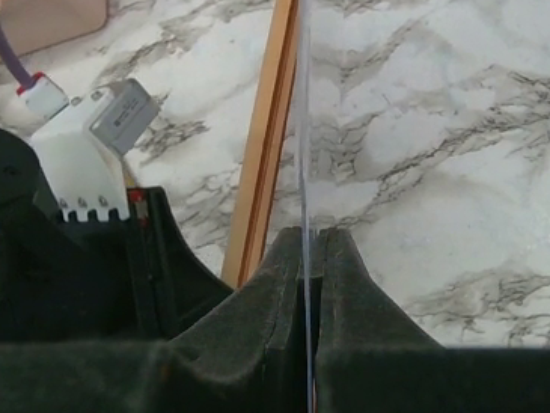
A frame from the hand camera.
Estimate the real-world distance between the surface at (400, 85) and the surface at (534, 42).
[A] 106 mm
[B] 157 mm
[A] 106 mm
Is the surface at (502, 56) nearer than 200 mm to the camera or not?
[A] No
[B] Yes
[A] No
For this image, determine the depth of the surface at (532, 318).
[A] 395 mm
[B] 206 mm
[A] 395 mm
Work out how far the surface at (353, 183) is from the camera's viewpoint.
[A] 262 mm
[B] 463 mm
[B] 463 mm
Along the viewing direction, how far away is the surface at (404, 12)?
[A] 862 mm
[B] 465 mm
[B] 465 mm
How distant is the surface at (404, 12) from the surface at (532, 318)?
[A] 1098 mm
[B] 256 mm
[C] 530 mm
[B] 256 mm
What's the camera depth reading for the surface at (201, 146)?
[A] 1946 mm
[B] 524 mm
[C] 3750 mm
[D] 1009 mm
[B] 524 mm
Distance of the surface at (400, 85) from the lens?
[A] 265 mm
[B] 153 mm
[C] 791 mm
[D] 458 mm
[D] 458 mm
